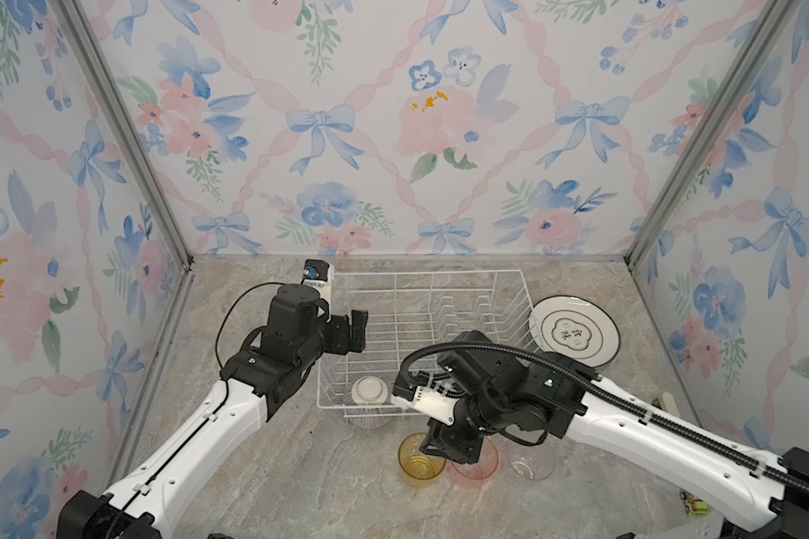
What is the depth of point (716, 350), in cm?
96.7
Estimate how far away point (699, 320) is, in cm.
102.2
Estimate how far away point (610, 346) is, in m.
1.018
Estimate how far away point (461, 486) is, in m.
0.861
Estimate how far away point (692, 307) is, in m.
1.041
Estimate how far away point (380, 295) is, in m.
1.158
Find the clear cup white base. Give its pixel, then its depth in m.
(365, 424), 0.897 m
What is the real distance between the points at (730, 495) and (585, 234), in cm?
88.9
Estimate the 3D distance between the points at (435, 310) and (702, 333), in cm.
57.6
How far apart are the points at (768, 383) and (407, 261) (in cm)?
77.8
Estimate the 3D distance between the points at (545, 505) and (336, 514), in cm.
37.5
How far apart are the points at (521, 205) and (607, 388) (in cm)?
74.4
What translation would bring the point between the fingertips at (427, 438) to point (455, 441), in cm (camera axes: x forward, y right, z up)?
-10.1, 2.7, 2.4
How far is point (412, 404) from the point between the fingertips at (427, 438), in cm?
11.5
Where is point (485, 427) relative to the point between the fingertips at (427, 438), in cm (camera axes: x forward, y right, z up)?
-12.8, 6.2, 4.9
